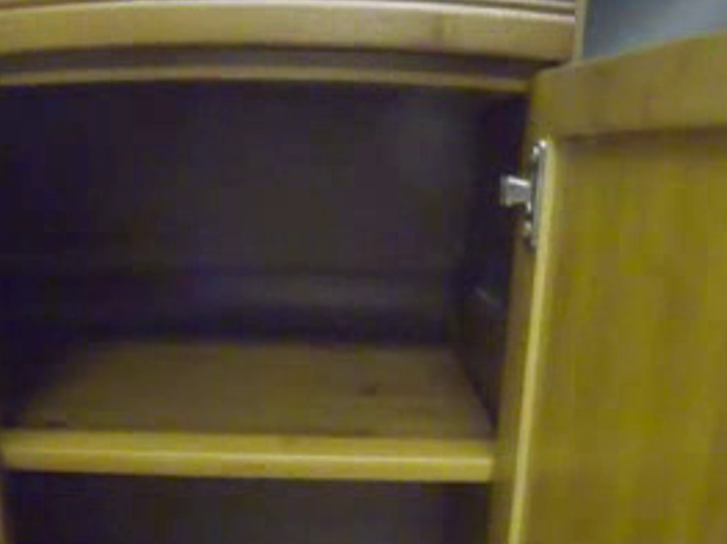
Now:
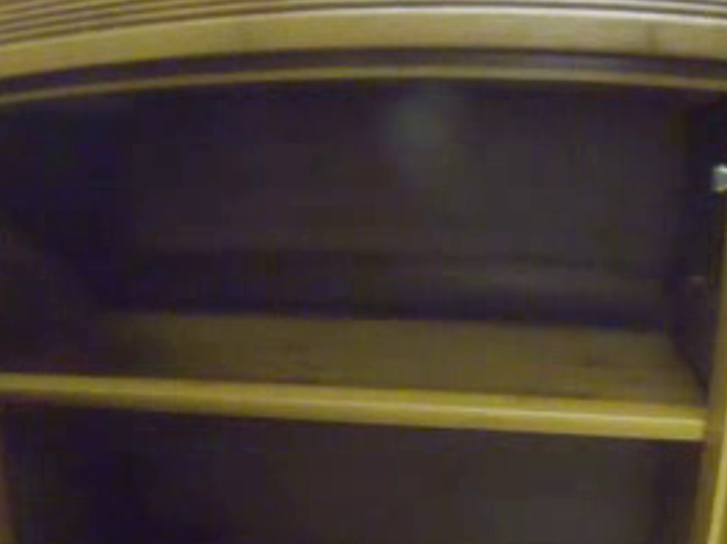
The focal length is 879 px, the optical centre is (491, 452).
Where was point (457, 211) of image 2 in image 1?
[222, 221]
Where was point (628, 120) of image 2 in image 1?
[406, 124]
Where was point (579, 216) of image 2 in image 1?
[353, 225]
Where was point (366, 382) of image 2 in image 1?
[116, 426]
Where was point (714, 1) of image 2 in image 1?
out of view
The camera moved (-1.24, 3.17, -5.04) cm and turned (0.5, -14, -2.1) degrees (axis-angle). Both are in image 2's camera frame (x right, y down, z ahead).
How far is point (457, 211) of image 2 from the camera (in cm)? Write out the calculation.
Same point in image 1: (222, 221)
Lens distortion: too large to triangulate
Estimated depth ≈ 78.9 cm
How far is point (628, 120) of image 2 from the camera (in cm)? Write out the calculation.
Same point in image 1: (406, 124)
Lens distortion: too large to triangulate
Estimated depth ≈ 74.8 cm
